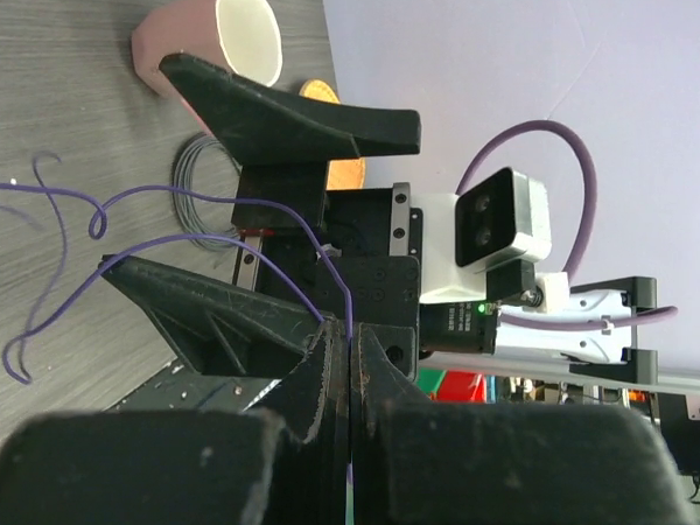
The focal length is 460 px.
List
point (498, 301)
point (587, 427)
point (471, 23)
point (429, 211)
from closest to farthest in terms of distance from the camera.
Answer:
point (587, 427)
point (498, 301)
point (429, 211)
point (471, 23)

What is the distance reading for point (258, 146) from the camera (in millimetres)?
236

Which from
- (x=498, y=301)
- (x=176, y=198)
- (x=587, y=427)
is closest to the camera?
(x=587, y=427)

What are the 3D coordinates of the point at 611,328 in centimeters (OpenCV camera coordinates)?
(21.8, 5.5, 37.5)

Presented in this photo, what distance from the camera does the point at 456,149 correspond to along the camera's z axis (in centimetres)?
73.9

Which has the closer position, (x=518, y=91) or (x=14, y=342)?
(x=14, y=342)

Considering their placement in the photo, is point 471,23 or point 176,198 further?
point 471,23

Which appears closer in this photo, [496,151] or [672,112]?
[672,112]

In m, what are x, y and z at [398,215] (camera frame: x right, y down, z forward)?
(0.025, -0.024, 0.234)

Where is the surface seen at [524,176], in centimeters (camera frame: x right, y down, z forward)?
(8.0, -3.9, 20.9)

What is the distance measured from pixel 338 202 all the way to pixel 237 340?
95 millimetres

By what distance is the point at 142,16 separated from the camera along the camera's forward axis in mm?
410

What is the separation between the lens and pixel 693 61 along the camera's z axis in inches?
22.49

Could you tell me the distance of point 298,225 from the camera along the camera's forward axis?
0.23 m

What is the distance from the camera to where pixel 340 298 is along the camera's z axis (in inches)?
8.53

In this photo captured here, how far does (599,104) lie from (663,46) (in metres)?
0.09

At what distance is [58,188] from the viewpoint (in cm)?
34.5

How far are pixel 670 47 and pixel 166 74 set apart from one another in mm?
647

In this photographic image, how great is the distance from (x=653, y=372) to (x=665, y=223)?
0.37 meters

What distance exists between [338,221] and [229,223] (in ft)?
0.97

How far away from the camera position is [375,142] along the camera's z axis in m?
0.23

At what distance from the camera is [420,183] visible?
787mm

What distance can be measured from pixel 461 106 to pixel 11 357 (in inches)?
25.40
